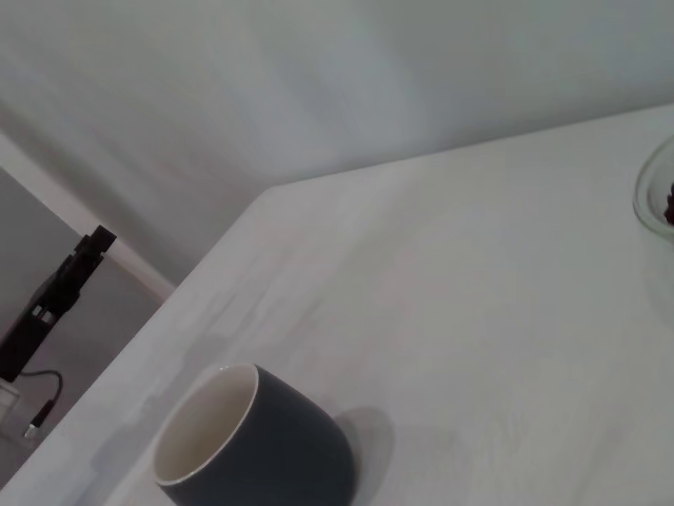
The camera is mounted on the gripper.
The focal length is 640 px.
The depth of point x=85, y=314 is sixty-two inches.
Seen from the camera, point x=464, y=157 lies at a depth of twenty-three inches.
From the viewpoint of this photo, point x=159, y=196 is forty-five inches away.
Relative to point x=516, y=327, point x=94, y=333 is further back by forty-seven inches.
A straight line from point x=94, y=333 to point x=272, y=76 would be forty-three inches long.
